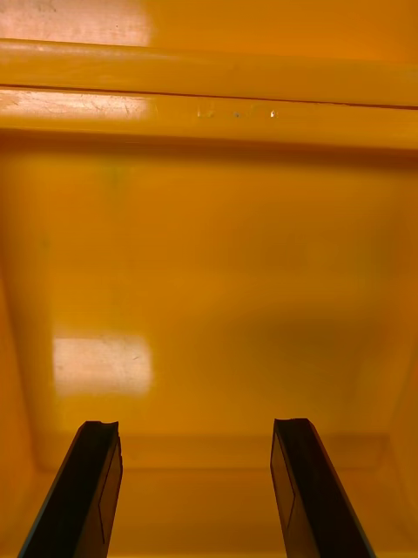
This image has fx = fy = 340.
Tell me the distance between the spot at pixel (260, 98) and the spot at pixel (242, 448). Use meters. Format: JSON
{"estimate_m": 0.268}
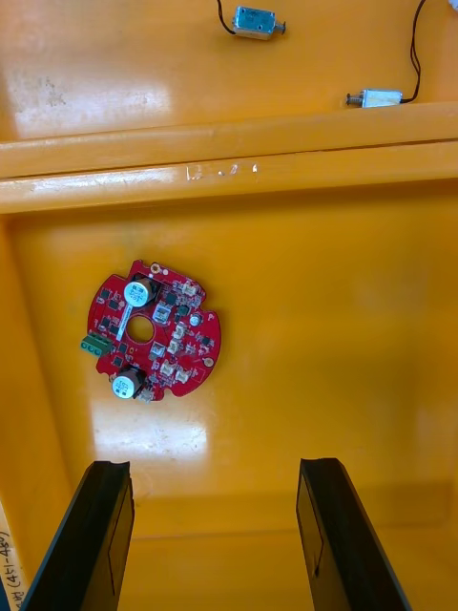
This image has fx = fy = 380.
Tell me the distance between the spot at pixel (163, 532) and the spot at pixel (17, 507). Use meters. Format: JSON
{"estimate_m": 0.127}
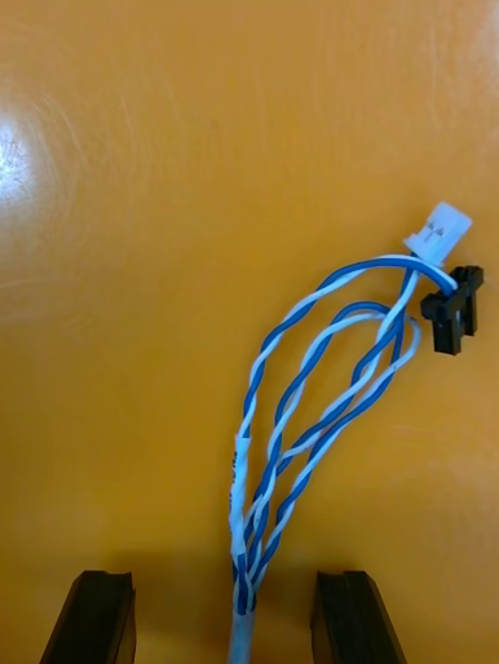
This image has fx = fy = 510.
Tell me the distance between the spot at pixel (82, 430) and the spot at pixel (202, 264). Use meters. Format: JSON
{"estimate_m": 0.040}
